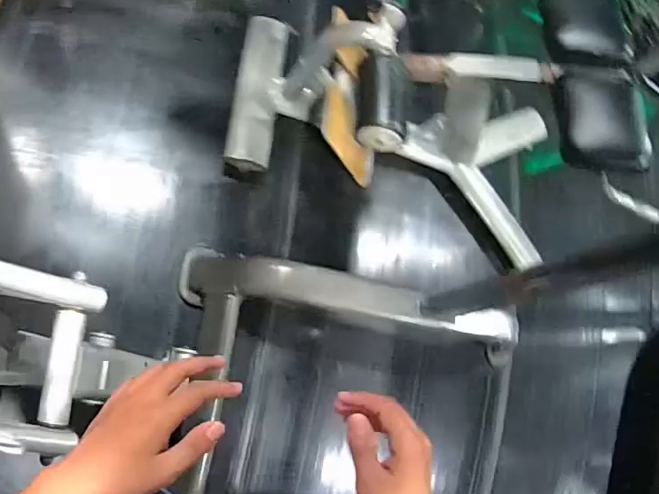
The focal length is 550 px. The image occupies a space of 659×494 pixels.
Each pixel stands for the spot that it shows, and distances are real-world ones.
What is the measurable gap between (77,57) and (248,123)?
538mm

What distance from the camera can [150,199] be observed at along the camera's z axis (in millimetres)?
1382

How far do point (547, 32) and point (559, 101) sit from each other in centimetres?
20.3

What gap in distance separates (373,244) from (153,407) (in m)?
1.290

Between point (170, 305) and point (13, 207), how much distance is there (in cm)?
49.7

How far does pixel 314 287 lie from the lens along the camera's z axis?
1.427 metres

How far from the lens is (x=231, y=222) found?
150.2 centimetres

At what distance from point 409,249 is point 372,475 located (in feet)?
4.323

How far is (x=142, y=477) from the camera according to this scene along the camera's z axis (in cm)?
36.3

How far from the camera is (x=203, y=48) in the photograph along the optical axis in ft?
4.893

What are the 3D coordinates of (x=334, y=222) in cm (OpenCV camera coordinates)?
(1.5, -7.1, 161.9)

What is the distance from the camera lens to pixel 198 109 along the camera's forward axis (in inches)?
59.05

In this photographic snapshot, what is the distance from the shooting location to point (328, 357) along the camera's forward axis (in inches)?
59.06

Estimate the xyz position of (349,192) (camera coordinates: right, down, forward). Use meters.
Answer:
(0.064, -0.163, 1.643)

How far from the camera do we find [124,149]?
55.57 inches

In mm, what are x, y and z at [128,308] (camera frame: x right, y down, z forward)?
(-506, 157, 1310)

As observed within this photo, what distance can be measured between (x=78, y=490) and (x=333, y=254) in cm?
129.0

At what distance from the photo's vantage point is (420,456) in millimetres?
422
